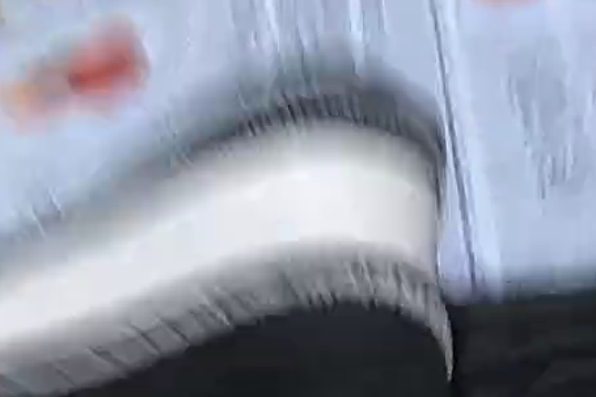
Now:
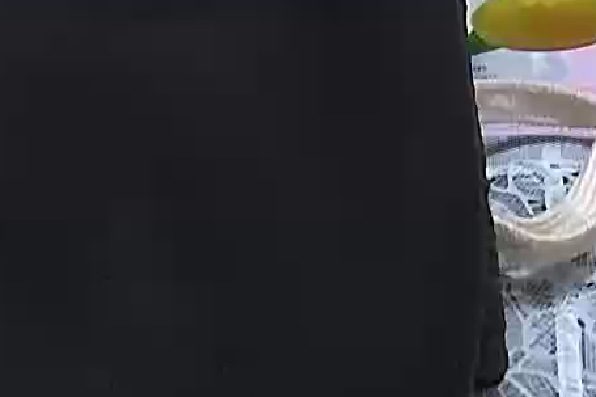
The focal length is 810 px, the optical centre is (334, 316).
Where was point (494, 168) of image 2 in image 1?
out of view
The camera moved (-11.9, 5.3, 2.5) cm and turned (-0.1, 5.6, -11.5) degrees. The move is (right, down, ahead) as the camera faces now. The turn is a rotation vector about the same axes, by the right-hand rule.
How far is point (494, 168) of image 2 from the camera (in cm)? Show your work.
Same point in image 1: out of view, so can't triangulate
Depth by eye ≈ 20.7 cm
